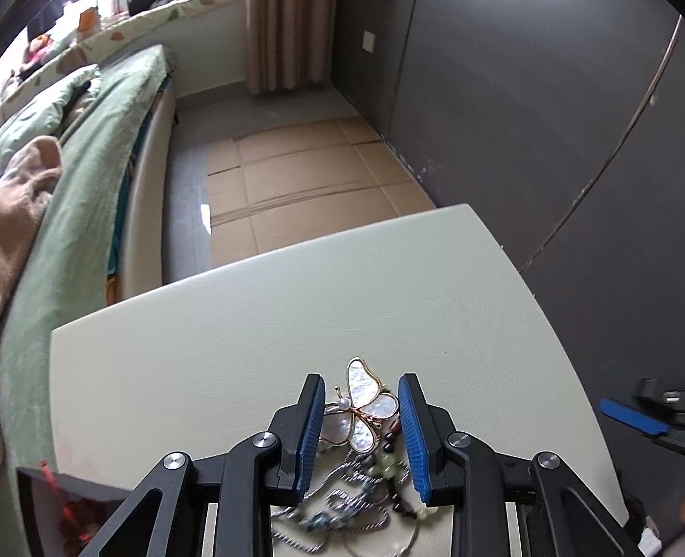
Operator: Point x=285, y=87 and point x=456, y=330: which of them is farther from the lens?
Robot: point x=285, y=87
Operator: Please tell me the depth of point x=349, y=488 as seen from the camera. I need it in cm. No need to be exact. Write numbers in words.
Robot: fifteen centimetres
Operator: What's the camera's distance to point x=129, y=194 in cm? No need to be exact. Write numbers in words.
Robot: fifty-three centimetres
Operator: I want to know how far point x=329, y=229 is from the camera. I need it in cm. No need to be exact. Write numbers in words.
Robot: eighty-four centimetres
Operator: What's the z-distance of point x=404, y=284 from the camera in cm? No need to be exact. Write numbers in words.
Robot: twenty-three centimetres
